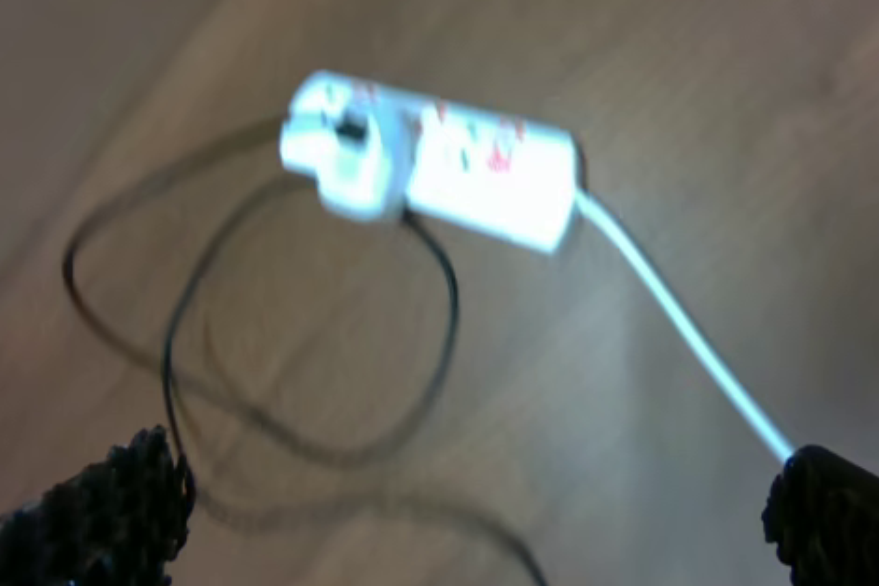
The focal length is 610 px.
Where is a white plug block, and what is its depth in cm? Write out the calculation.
Location: (448, 159)
Endpoints: (419, 211), (445, 102)
Apparent size = √((445 − 419)² + (211 − 102)²) = 112 px
Physical size ≈ 7.1 cm
Distance = focal length × physical size ÷ apparent size = 610 × 7.1 ÷ 112 = 38.7 cm
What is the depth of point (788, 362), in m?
0.33
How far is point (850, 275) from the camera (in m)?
0.32
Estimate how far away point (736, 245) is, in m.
0.34
